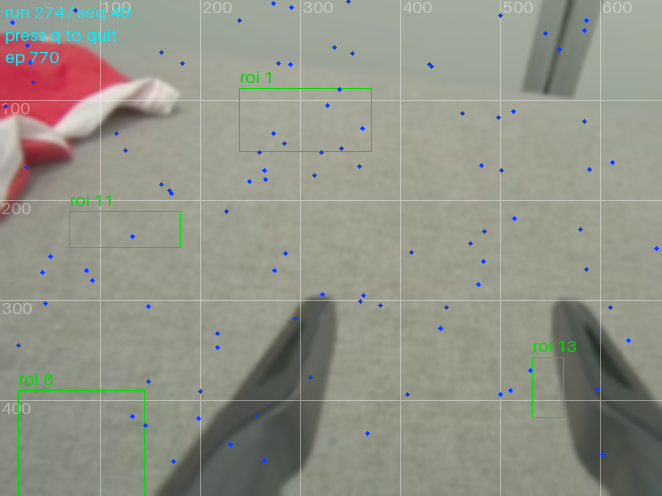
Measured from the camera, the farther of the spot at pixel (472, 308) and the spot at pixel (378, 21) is the spot at pixel (378, 21).
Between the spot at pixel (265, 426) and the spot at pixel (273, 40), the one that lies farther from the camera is the spot at pixel (273, 40).
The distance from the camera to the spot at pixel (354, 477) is 16.7 centimetres.
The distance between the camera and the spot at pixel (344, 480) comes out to 16.7 centimetres.
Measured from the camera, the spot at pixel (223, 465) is 7.1 centimetres away.
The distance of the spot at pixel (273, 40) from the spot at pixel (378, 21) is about 14.2 centimetres.
